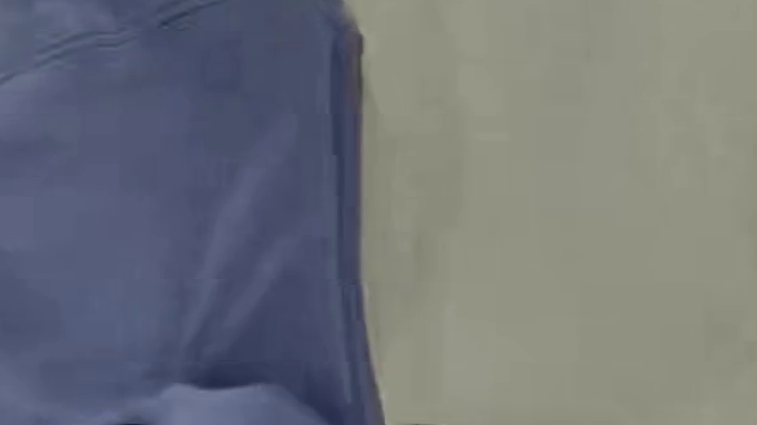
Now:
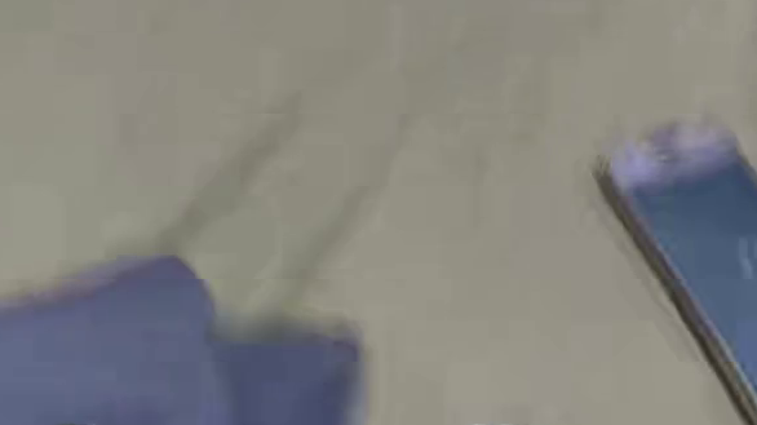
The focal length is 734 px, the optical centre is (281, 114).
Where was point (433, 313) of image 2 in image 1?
out of view
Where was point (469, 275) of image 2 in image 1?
out of view
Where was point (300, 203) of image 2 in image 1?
out of view
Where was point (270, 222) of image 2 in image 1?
out of view
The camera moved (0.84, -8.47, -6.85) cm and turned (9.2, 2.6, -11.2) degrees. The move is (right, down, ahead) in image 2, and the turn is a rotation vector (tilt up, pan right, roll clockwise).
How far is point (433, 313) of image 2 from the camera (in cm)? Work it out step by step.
In image 1: out of view, so can't triangulate
Estimated depth: about 27.0 cm
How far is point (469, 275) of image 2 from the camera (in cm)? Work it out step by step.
In image 1: out of view, so can't triangulate
Estimated depth: about 28.2 cm
